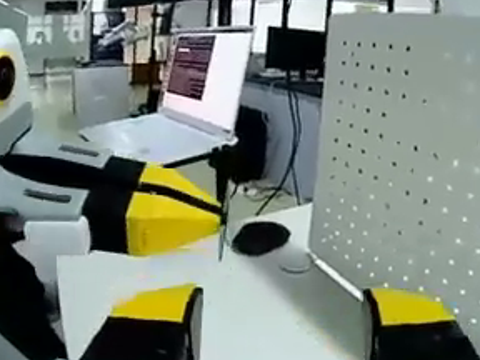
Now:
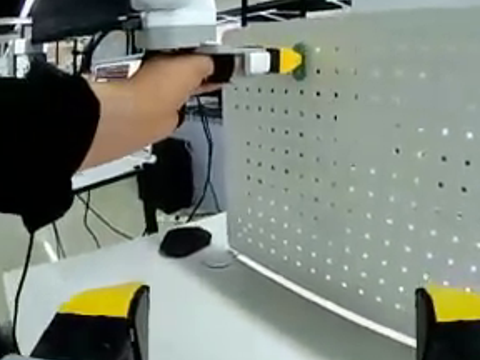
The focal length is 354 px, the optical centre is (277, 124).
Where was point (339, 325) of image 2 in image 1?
hidden
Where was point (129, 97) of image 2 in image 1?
moved
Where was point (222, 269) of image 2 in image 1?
[298, 274]
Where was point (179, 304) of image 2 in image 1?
[249, 310]
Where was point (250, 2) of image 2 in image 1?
out of view
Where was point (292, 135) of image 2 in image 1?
[404, 147]
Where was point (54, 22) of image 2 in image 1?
out of view
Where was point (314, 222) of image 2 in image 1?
[412, 246]
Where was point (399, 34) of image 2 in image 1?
out of view
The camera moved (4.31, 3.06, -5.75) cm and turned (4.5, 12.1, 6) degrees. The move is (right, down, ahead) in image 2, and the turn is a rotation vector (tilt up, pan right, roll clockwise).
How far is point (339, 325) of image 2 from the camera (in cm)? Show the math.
Same point in image 1: hidden, so can't triangulate
Depth ≈ 38.7 cm
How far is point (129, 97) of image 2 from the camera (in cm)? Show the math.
Same point in image 1: it moved, so can't triangulate
Depth ≈ 27.6 cm
